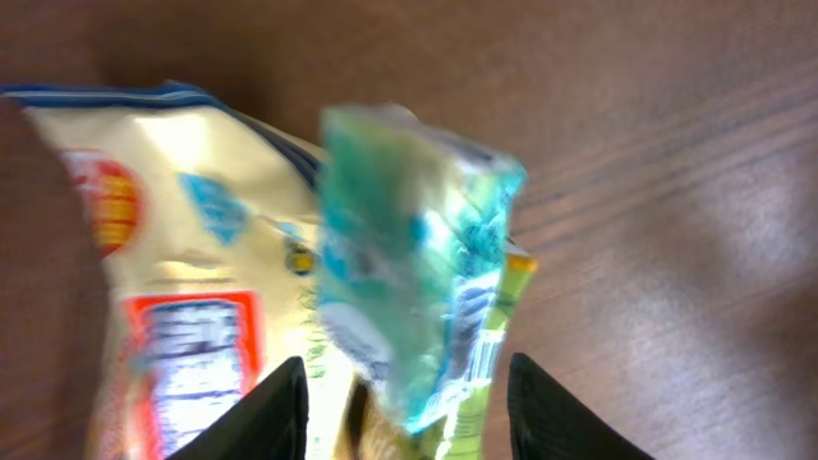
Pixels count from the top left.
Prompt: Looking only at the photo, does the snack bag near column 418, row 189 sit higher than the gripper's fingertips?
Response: yes

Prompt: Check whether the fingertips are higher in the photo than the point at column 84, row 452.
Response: yes

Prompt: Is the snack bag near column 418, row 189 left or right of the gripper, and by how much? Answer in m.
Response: right by 0.003 m

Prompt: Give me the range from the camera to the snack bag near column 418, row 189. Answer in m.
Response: 0.098 m

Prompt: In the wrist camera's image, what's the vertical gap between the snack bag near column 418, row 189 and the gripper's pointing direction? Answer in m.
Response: up by 0.038 m

